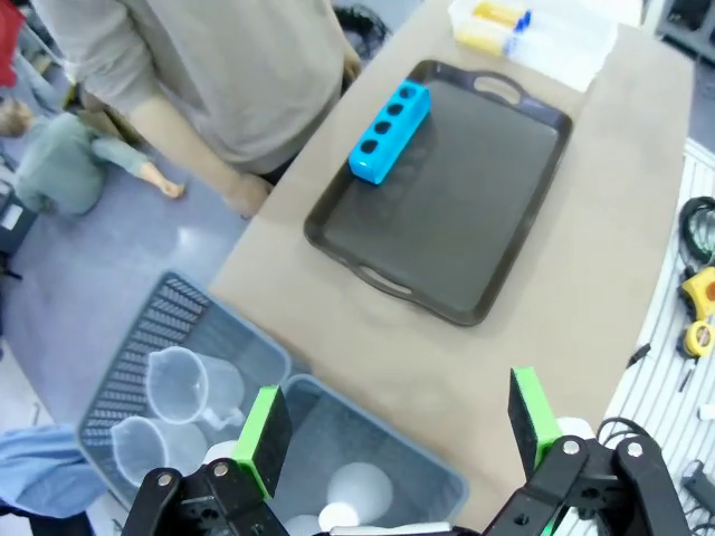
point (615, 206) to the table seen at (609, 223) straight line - 3.5 cm.
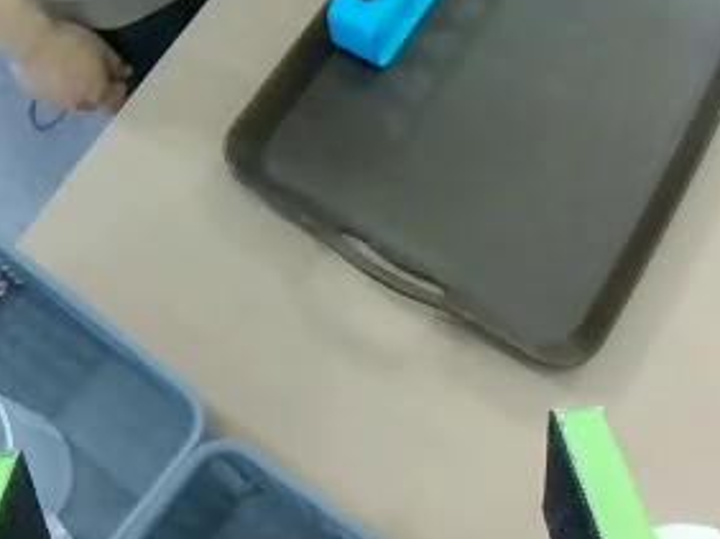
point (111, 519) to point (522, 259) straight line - 31.8 cm.
